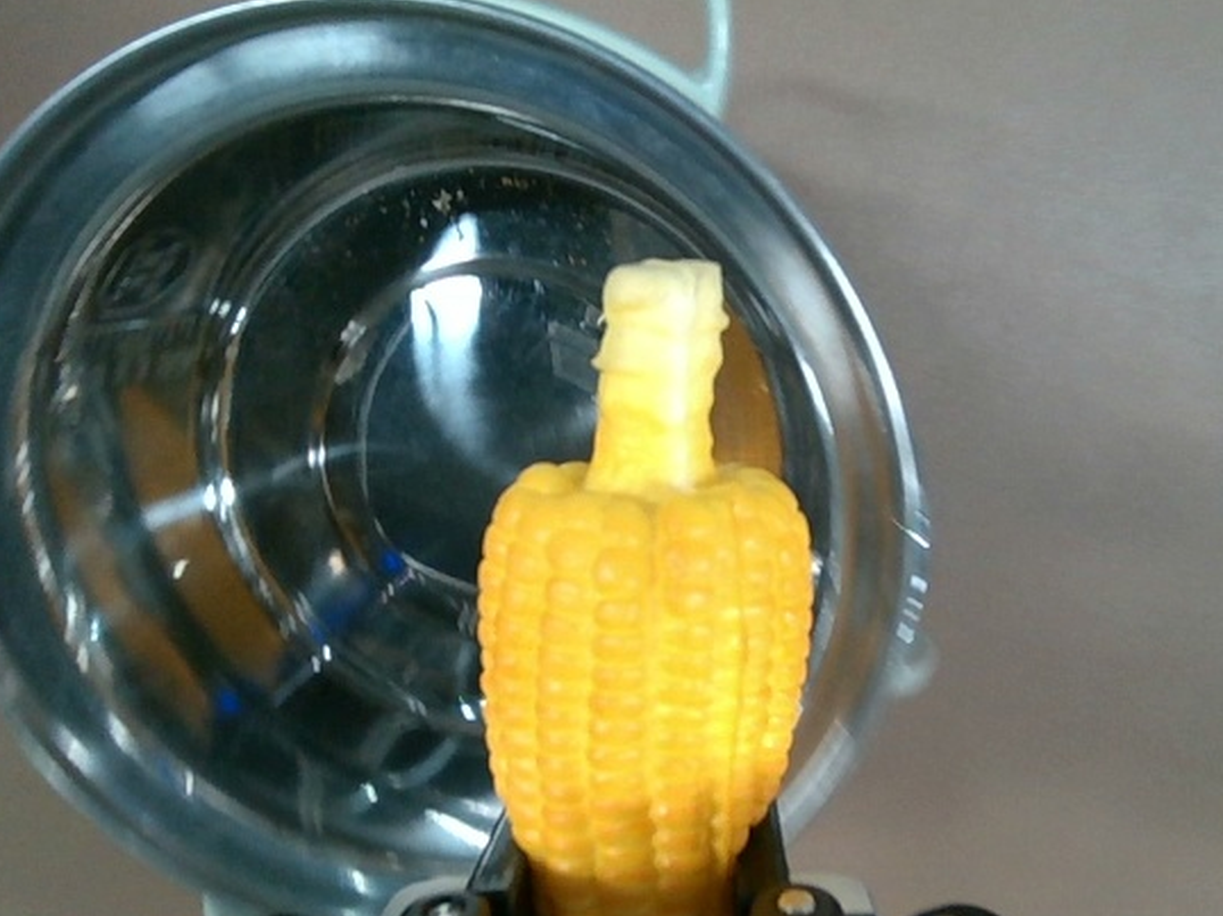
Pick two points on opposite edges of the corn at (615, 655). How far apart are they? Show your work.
Physical size ≈ 4.8 cm
Endpoints: (485, 655), (805, 655)
Apparent size = 805 - 485 = 320 px
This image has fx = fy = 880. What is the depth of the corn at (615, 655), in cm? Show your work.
Depth = focal length * physical size / apparent size = 880 * 4.8 / 320 = 13.2 cm
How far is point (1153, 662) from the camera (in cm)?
34.6
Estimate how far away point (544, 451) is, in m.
0.31
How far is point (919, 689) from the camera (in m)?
0.35
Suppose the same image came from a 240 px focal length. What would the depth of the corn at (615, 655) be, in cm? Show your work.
Depth = focal length * physical size / apparent size = 240 * 4.8 / 320 = 3.6 cm
